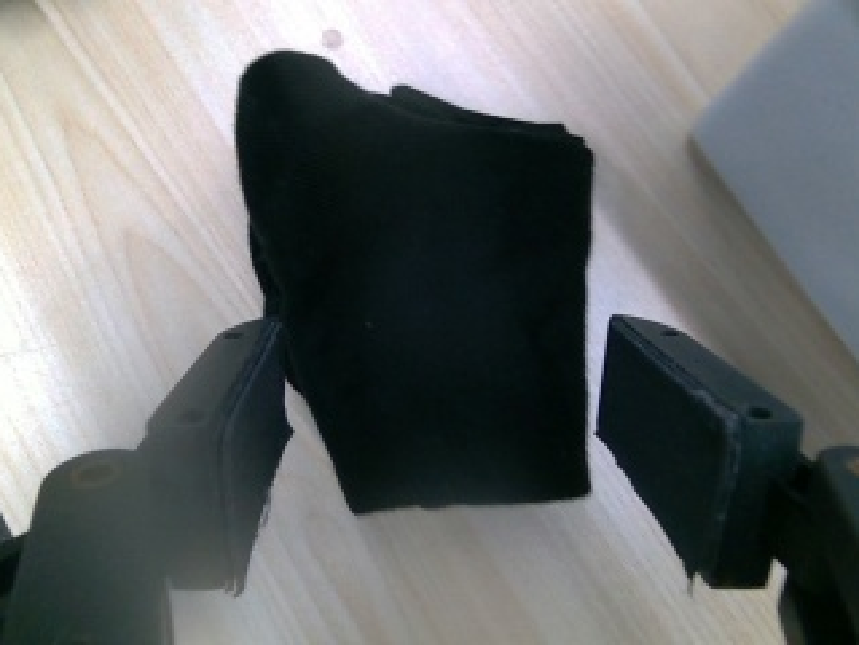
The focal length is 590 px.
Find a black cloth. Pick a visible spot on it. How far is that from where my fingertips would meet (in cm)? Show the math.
Where the fingertips would meet: pixel (437, 356), depth ~ 11.2 cm
Black cloth: pixel (417, 197), depth ~ 16.0 cm
Forward = object depth - fingertip depth = 16.0 - 11.2 = 4.8 cm
Right of the fingertips ~ -0.2 cm
Down from the fingertips ~ -4.1 cm
Straight-line distance = sqrt(forward**2 + right**2 + down**2) = sqrt(4.8**2 + (-0.2)**2 + (-4.1)**2) = 6.3 cm
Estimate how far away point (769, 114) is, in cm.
13.0
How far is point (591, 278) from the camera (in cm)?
16.1
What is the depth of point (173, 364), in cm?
16.4
